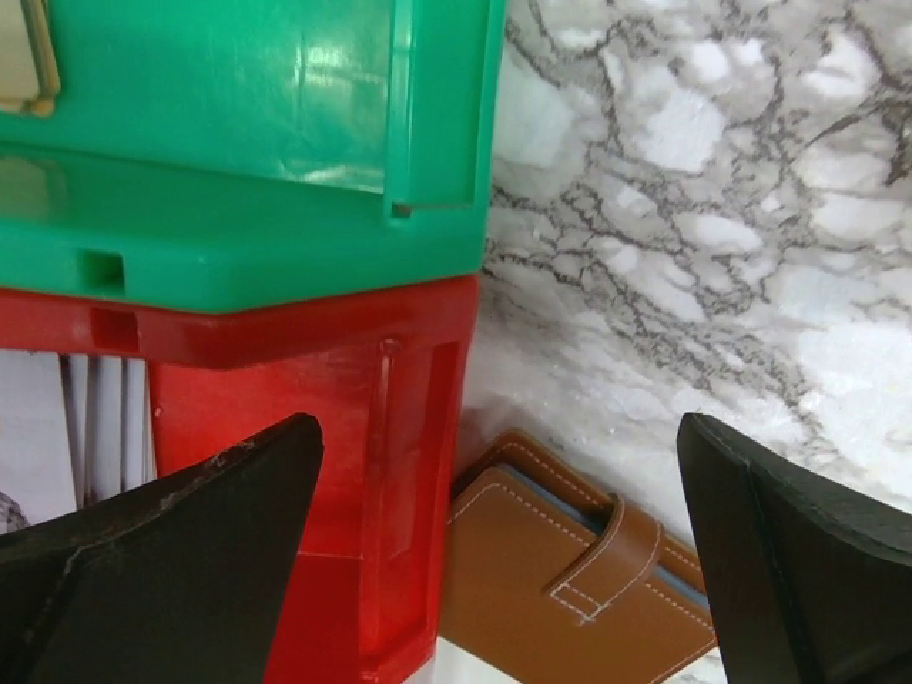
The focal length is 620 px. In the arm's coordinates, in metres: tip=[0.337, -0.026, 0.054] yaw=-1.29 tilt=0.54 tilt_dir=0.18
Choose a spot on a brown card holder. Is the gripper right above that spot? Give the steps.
Brown card holder: at (565, 606)
Going straight down, the gripper lands at: (498, 367)
Gap right in the image ≈ 0.019 m
Gap up in the image ≈ -0.074 m
Image right, in the arm's axes = (cos(yaw), sin(yaw)) = (cos(-1.29), sin(-1.29)) = (0.277, -0.961)
Image up, in the arm's axes = (-sin(yaw), cos(yaw)) = (0.961, 0.277)
Move = gap right * image right + gap up * image up = 0.019 * (0.277, -0.961) + (-0.074) * (0.961, 0.277) = (-0.066, -0.039) m
Goal = tip + move = (0.337, -0.026) + (-0.066, -0.039) = (0.271, -0.065) m
Length of the move = sqrt((-0.066)^2 + (-0.039)^2) = 0.077 m
Lined up (within 0.02 m)? 0.077 >= 0.02, so no
